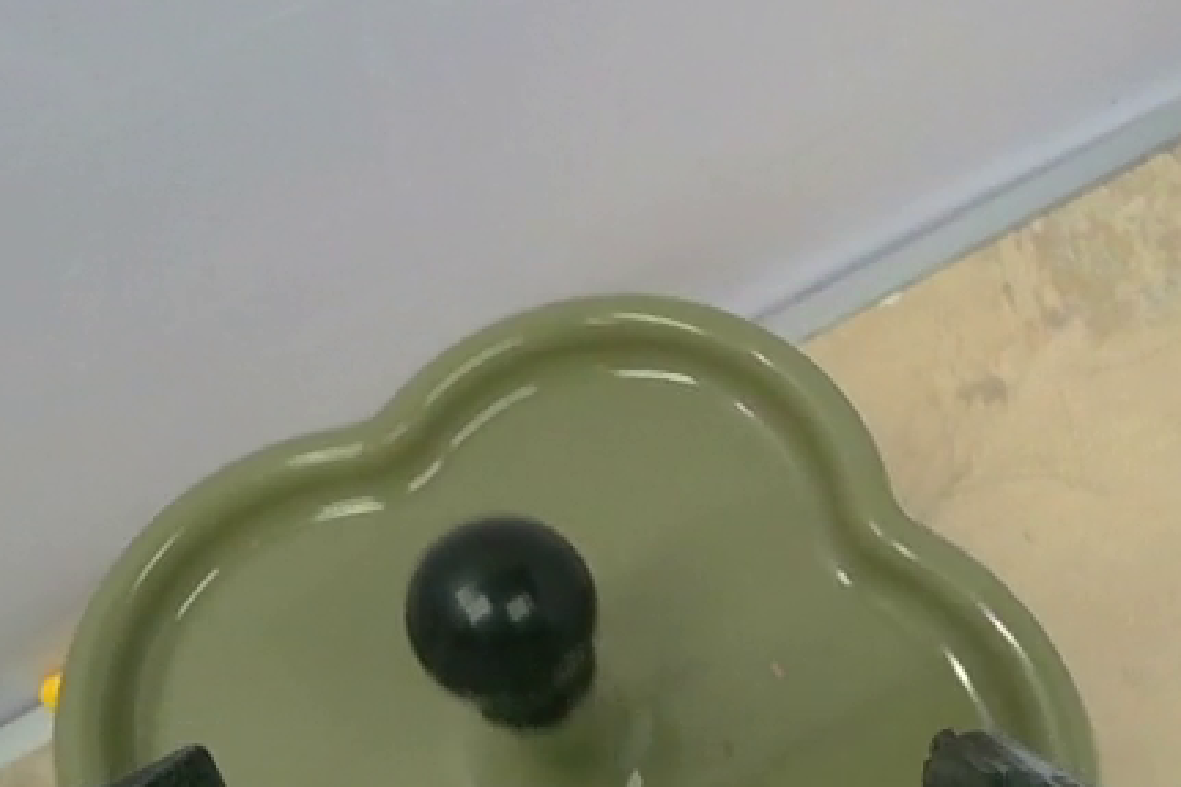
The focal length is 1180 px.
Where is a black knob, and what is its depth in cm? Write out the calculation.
Position in the image: (502, 588)
Endpoints: (501, 519), (501, 722)
Size in the image = 722 - 519 = 203 px
Physical size: about 3.2 cm
Depth = focal length * physical size / size in the image = 1180 * 3.2 / 203 = 18.6 cm
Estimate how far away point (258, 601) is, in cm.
24.6
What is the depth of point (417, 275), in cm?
46.0
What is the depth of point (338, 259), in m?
0.433
